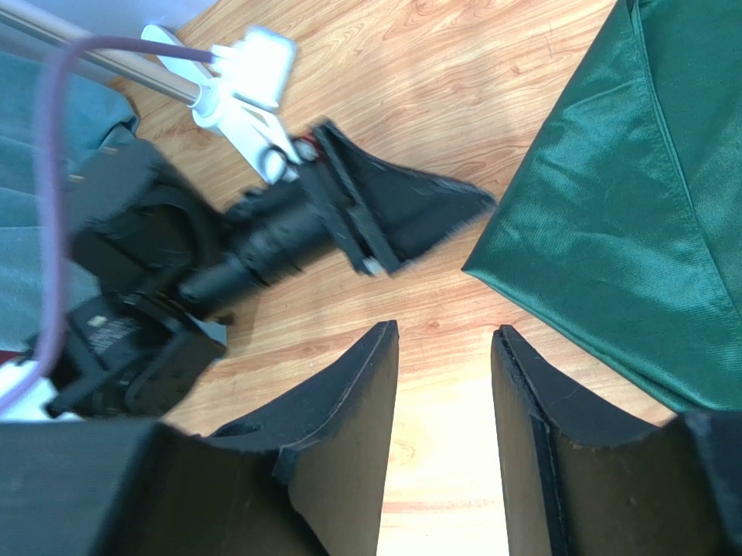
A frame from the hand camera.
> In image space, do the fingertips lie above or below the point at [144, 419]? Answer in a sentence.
The fingertips appear above the point at [144, 419] in the photo.
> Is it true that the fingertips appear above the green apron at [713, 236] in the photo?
No.
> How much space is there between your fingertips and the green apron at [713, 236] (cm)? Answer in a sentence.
The gap between the jaw tips and the green apron at [713, 236] is about 23.7 centimeters.
